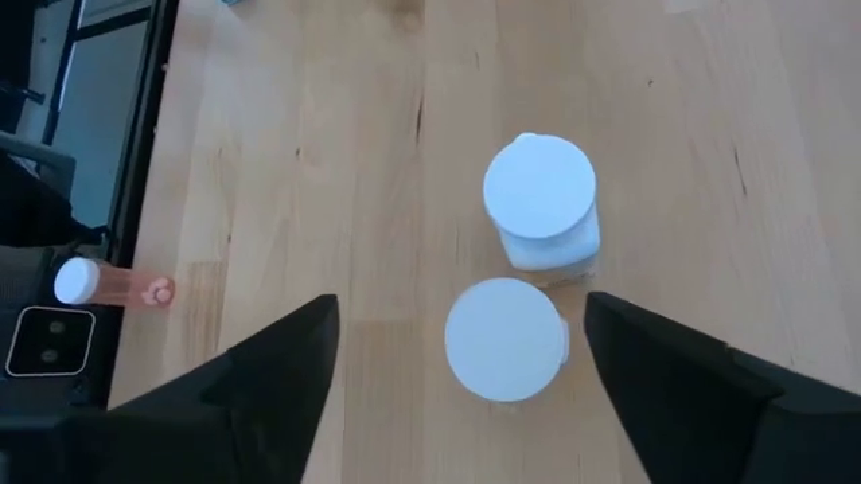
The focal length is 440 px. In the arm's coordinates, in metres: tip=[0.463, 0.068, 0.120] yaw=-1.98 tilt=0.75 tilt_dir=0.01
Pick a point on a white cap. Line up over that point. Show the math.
White cap: pixel (506, 327)
Spot straight below the gripper: (513, 336)
Error right in the image ≈ -0.003 m
Error up in the image ≈ 0.003 m
Image right, in the arm's axes = (cos(yaw), sin(yaw)) = (cos(-1.98), sin(-1.98)) = (-0.398, -0.917)
Image up, in the arm's axes = (-sin(yaw), cos(yaw)) = (0.917, -0.398)
Move = error right · image right + error up · image up = -0.003 · (-0.398, -0.917) + 0.003 · (0.917, -0.398) = (0.004, 0.002) m
Target = tip + move = (0.463, 0.068) + (0.004, 0.002) = (0.467, 0.070) m
Length of the move = √(0.004² + 0.002²) = 0.004 m
Already lined up (within 0.02 m)? 0.004 < 0.02, so yes
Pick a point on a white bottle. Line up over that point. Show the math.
White bottle: pixel (540, 176)
Spot straight below the gripper: (513, 336)
Error right in the image ≈ 0.016 m
Error up in the image ≈ 0.052 m
Image right, in the arm's axes = (cos(yaw), sin(yaw)) = (cos(-1.98), sin(-1.98)) = (-0.398, -0.917)
Image up, in the arm's axes = (-sin(yaw), cos(yaw)) = (0.917, -0.398)
Move = error right · image right + error up · image up = 0.016 · (-0.398, -0.917) + 0.052 · (0.917, -0.398) = (0.041, -0.035) m
Target = tip + move = (0.463, 0.068) + (0.041, -0.035) = (0.504, 0.033) m
Length of the move = √(0.041² + (-0.035)²) = 0.054 m
Already lined up (within 0.02 m)? 0.054 ≥ 0.02, so no
